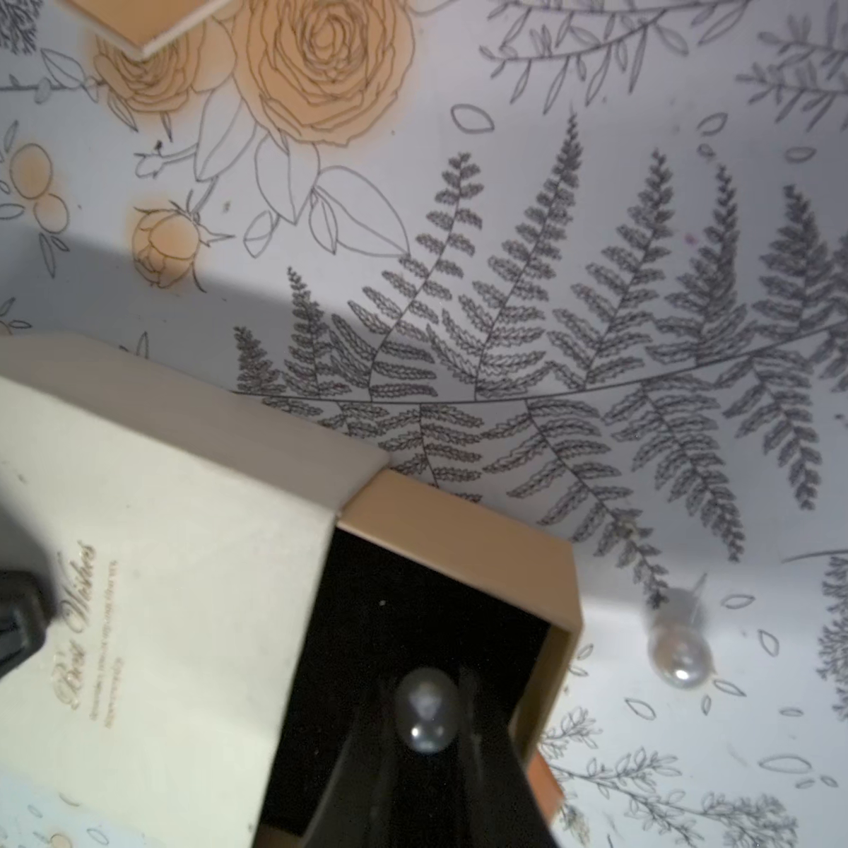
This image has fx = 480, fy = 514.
the tiny shiny bead @ column 427, row 693, width
(Unit: cm)
=> 1.0cm
Depth to the tiny shiny bead @ column 427, row 693, please.
(A) 12.4cm (B) 7.7cm (C) 4.8cm
=> (B)
